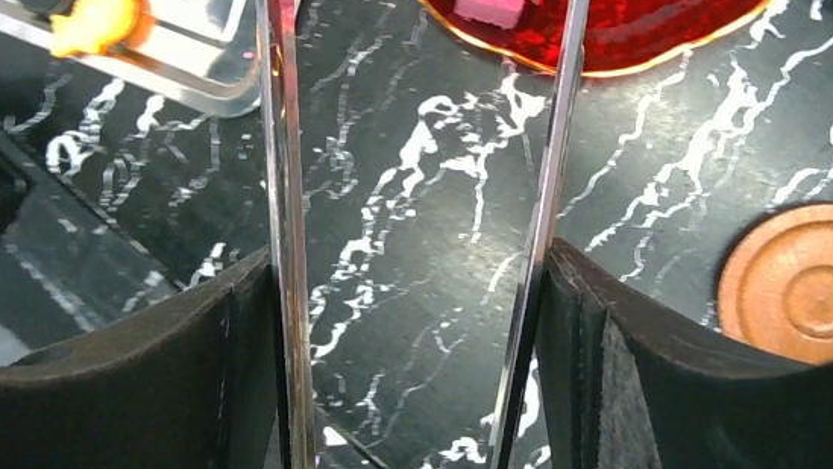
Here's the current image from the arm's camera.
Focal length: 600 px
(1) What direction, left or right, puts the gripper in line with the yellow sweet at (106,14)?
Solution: left
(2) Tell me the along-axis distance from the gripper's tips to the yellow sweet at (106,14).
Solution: 24.7 cm
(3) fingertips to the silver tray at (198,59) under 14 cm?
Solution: no
